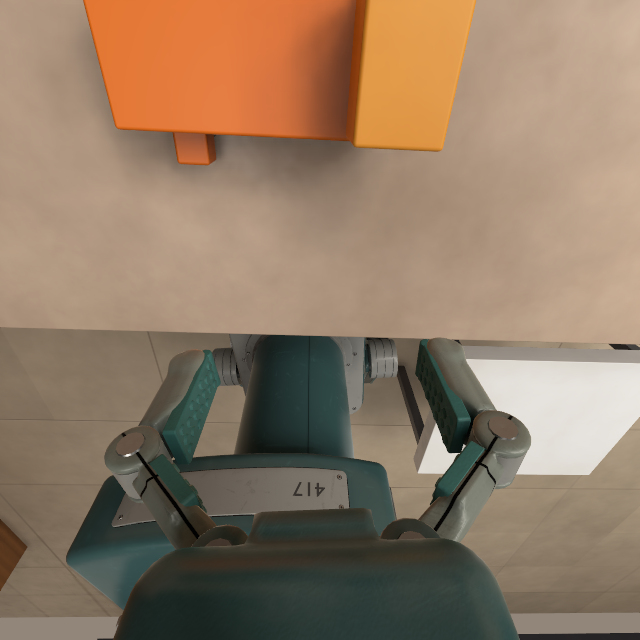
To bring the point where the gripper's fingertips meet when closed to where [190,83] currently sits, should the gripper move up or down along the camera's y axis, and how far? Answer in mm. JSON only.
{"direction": "up", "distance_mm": 129}

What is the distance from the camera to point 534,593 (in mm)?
2697

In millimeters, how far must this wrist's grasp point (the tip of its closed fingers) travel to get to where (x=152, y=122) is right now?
153

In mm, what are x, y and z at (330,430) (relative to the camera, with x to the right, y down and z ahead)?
(14, 143, 438)

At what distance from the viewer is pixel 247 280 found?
0.906 ft

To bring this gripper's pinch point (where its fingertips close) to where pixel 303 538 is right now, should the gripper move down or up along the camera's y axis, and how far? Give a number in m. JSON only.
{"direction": "down", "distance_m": 0.023}

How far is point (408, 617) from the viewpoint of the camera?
0.045 metres

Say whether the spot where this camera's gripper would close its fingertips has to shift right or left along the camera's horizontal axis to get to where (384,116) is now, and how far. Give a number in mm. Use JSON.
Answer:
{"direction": "right", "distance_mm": 28}

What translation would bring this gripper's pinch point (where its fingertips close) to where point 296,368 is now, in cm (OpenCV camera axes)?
(-3.4, 5.9, 39.0)

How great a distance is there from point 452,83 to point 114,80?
15.7 centimetres

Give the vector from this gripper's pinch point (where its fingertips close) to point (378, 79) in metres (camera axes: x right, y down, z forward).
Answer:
(0.024, -0.108, 0.013)

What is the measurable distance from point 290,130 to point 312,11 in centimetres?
4.8

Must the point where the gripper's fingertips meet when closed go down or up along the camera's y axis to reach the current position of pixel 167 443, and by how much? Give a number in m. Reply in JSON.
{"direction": "down", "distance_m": 0.019}

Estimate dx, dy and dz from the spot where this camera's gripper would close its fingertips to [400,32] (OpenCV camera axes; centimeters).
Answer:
(3.1, -12.0, 0.5)

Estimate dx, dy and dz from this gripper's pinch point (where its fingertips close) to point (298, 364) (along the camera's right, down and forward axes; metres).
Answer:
(-0.032, 0.054, 0.397)

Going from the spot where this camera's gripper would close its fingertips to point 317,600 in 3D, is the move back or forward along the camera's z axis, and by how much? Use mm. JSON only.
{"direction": "back", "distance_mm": 73}

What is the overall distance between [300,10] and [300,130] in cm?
4.7

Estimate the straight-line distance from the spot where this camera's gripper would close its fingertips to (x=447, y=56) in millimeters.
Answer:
125

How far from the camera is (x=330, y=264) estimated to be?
0.884 ft

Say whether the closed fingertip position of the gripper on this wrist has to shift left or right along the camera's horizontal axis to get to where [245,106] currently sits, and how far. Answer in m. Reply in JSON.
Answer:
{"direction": "left", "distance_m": 0.036}
